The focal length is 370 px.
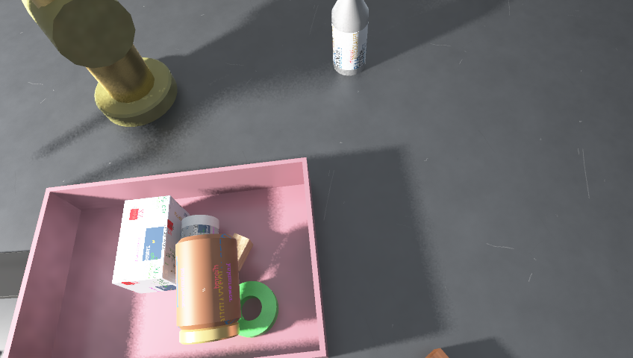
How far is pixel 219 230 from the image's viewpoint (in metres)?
0.571

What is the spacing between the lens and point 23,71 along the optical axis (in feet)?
2.482

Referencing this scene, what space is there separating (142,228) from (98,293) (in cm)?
13.5

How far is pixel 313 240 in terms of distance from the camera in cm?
48.0

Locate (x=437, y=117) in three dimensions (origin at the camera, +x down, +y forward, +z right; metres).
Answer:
(-0.106, 0.642, 0.208)

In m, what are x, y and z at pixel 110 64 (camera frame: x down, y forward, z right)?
(-0.172, 0.560, -0.310)

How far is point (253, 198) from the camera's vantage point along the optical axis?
0.592 metres

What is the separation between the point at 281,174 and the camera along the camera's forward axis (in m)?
0.562

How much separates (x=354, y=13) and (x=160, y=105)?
0.368m

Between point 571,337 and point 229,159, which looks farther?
point 229,159

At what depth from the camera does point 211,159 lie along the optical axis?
0.633 metres

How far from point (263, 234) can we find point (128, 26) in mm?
362

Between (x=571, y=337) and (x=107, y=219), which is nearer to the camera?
(x=571, y=337)

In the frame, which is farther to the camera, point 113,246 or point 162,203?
point 113,246

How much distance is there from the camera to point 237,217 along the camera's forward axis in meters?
0.579

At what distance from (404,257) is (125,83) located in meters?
0.527

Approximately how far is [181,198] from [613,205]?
65.7cm

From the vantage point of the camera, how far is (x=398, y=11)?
766 mm

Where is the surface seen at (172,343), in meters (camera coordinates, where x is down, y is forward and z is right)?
(0.222, 0.502, -0.195)

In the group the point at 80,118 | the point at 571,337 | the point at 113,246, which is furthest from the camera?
the point at 80,118

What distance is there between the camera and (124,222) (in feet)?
1.659

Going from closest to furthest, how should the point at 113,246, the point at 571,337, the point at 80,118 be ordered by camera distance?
the point at 571,337
the point at 113,246
the point at 80,118
